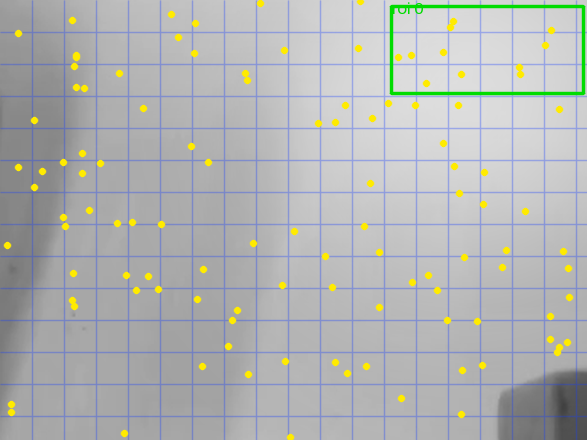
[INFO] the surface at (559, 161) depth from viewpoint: 248 millimeters
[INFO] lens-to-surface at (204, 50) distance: 256 millimeters
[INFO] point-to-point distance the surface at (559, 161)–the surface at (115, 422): 121 millimeters
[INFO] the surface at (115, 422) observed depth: 239 millimeters
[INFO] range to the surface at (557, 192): 247 millimeters
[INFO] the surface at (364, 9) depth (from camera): 257 millimeters
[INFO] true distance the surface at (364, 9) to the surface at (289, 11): 18 millimeters
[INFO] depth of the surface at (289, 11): 257 millimeters
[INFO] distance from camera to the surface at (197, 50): 256 millimeters
